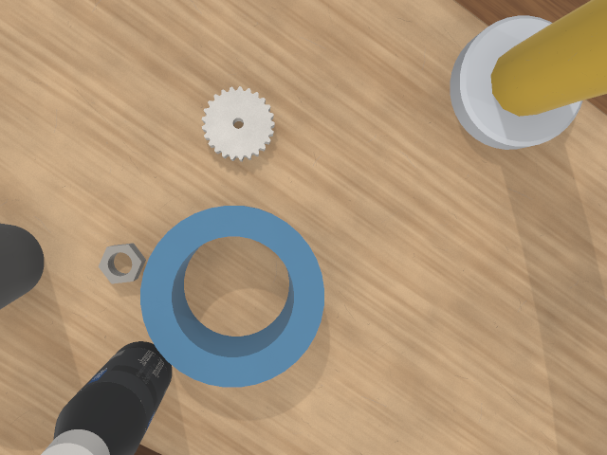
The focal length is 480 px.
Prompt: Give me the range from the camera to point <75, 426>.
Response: 22.3 cm, roughly.

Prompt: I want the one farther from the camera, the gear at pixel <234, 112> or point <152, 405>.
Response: The gear at pixel <234, 112>, I'd say.

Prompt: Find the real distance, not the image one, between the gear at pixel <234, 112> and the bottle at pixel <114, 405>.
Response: Just about 19.6 cm.

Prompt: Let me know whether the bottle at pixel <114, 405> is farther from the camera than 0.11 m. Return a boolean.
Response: True

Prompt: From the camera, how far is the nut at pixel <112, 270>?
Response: I'd estimate 32.4 cm.

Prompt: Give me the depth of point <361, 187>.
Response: It's about 34.7 cm away.

